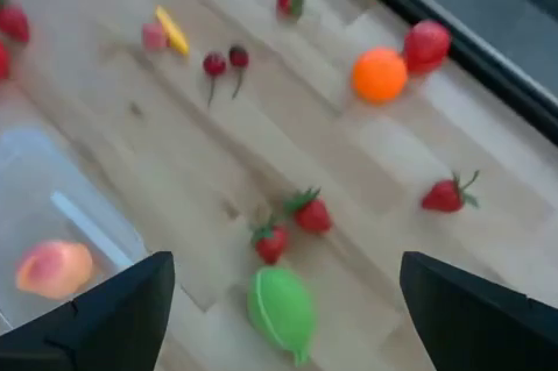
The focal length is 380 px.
**Need depth of the red fruit @ (446, 198) from the camera.
(1) 339 millimeters
(2) 681 millimeters**
1

**Would the orange @ (379, 69) make it through a 40 millimeters-wide passage?
(1) No
(2) Yes**
1

